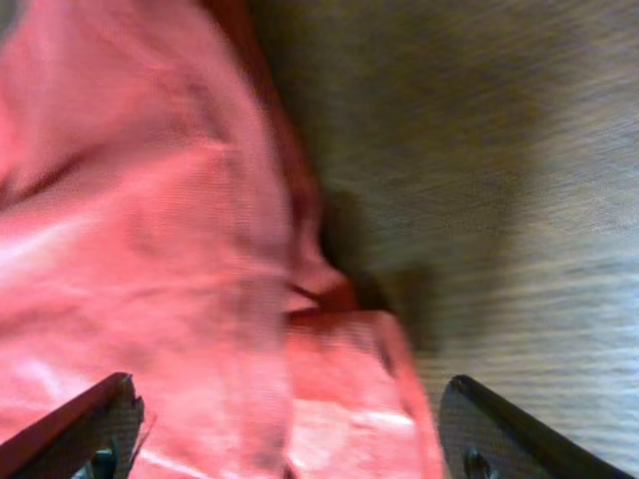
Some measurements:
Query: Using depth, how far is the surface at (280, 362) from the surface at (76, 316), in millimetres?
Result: 79 millimetres
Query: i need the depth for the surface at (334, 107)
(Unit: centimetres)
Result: 9.6 centimetres
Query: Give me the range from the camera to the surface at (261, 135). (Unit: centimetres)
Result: 10.3 centimetres
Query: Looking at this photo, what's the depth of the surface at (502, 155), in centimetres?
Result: 8.8 centimetres
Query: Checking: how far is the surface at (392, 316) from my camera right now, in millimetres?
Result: 112 millimetres
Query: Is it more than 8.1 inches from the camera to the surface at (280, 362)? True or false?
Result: False
